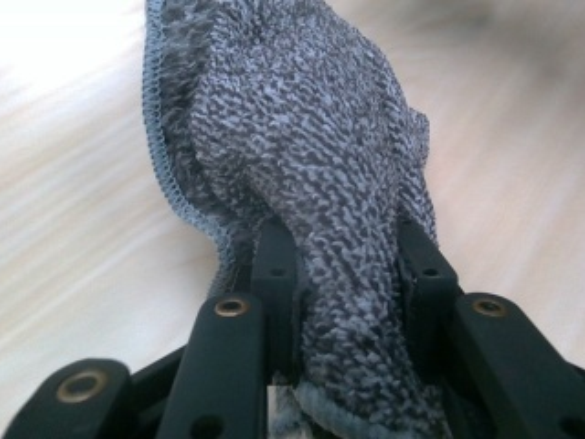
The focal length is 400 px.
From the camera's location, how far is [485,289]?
172 millimetres

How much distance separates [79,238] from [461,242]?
0.16 m

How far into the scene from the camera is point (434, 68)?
227 mm

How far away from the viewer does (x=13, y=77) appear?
0.598 ft

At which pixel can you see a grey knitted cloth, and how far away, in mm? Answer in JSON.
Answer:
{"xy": [306, 138], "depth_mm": 88}

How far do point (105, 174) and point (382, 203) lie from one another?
129 mm

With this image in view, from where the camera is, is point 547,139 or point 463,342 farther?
point 547,139

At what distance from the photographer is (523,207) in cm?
19.4

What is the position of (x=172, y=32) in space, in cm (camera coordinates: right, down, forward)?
(-3.0, -4.6, 9.8)

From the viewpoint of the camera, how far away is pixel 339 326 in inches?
3.03

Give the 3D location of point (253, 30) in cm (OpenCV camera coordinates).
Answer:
(-1.0, -4.9, 10.2)

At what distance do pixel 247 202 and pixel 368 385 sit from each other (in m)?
0.05

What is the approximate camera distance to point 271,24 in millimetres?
105

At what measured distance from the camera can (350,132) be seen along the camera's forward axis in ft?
0.30

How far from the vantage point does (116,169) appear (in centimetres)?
17.0

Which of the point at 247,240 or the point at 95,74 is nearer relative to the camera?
the point at 247,240

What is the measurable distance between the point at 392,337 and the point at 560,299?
14.2 centimetres

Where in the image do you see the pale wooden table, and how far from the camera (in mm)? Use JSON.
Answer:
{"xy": [22, 202], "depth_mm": 158}

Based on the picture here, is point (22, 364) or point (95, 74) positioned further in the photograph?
point (95, 74)
